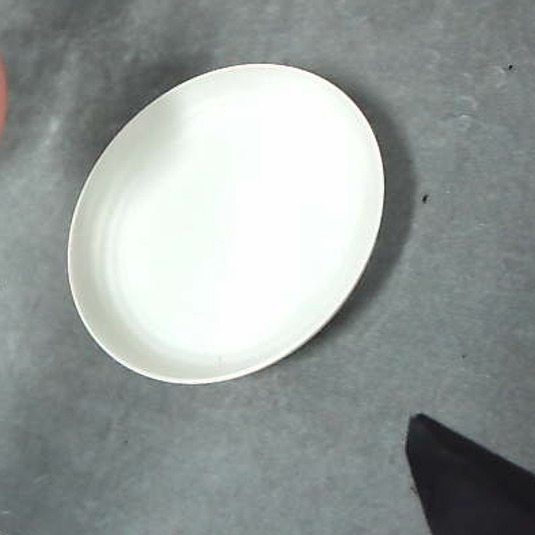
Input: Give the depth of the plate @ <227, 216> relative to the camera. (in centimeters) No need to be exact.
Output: About 37 centimeters.
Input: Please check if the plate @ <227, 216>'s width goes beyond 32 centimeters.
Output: no
